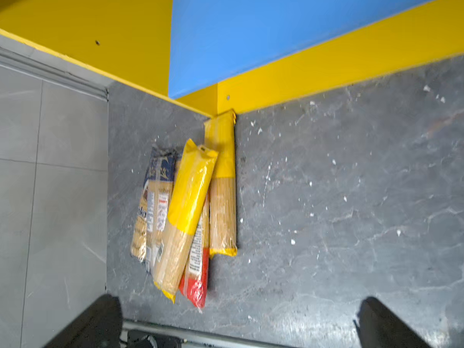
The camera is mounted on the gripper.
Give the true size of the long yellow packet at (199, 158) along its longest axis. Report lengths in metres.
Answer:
0.293
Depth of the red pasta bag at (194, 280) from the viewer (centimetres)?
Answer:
50.8
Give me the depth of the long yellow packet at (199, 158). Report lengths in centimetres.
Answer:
49.5
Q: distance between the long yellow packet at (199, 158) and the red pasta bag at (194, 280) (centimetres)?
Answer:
22.5
